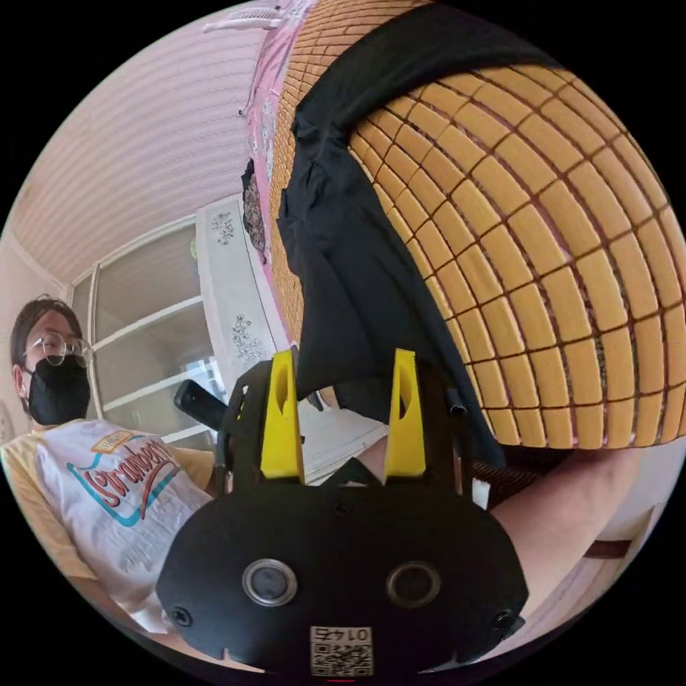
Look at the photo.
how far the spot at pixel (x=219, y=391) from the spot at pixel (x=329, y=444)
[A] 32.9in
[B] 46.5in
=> A
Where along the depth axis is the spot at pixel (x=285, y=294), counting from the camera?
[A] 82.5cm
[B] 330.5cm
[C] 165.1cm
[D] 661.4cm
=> A
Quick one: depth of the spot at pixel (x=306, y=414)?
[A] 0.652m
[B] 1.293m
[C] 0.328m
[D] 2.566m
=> B
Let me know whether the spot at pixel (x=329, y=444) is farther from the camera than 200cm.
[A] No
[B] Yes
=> A
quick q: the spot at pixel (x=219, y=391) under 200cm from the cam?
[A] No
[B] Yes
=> B
